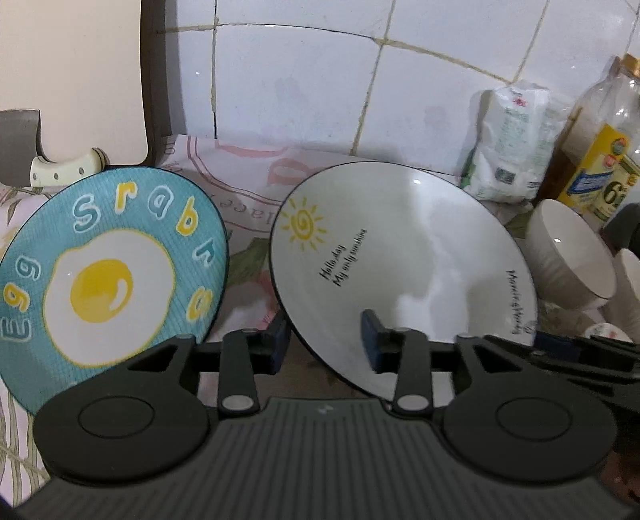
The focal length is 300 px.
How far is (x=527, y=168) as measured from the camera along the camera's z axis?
0.263 metres

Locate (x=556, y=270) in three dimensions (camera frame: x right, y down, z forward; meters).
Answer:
(0.187, 0.018, 0.184)

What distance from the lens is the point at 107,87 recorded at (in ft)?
0.599

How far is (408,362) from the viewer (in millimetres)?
79

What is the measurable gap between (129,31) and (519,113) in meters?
0.362

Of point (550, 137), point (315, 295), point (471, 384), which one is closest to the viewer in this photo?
point (471, 384)

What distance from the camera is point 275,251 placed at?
6.88 inches

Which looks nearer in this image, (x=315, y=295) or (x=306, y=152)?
(x=315, y=295)

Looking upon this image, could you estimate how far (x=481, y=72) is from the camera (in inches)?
9.11

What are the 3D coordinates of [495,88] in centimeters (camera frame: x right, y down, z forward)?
(18.1, -16.8, 24.2)

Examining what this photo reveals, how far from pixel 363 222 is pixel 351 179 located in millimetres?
37

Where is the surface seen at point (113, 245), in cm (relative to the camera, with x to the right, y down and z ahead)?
(-16.1, -0.2, 18.7)

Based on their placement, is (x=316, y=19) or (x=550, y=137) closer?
(x=316, y=19)

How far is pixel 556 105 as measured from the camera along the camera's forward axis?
222 mm

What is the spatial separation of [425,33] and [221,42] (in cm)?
18.6

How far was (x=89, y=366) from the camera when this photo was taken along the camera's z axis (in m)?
0.133

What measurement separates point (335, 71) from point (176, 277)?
0.223 metres

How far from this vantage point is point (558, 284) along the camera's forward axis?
187 mm

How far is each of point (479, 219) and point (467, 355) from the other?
19.0 centimetres

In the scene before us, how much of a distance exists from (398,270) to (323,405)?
169 millimetres

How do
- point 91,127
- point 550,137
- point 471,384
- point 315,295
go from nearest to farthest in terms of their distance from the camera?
point 471,384 < point 315,295 < point 91,127 < point 550,137

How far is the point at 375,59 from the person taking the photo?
0.233 meters
